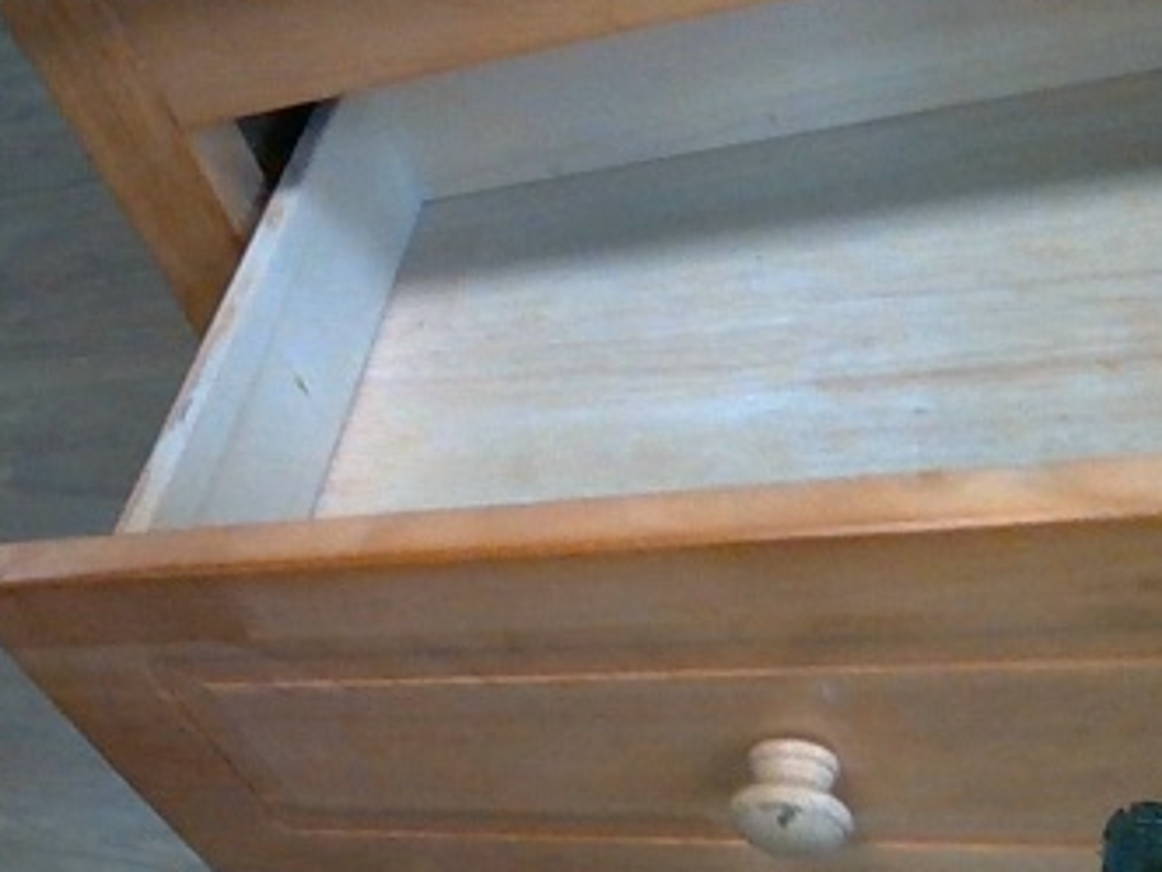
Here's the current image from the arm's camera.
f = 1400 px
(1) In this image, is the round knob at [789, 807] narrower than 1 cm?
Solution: no
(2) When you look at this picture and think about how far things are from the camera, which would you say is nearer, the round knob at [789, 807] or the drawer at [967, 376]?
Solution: the round knob
